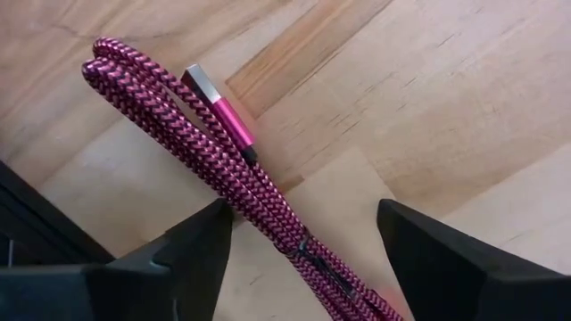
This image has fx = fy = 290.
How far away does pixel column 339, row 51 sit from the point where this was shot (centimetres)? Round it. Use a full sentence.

Along the camera's viewing axis, pixel column 339, row 51 is 9 centimetres out.

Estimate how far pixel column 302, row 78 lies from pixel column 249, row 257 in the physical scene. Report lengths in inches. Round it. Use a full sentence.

Taking depth into account, pixel column 249, row 257 and pixel column 302, row 78 are 3 inches apart.

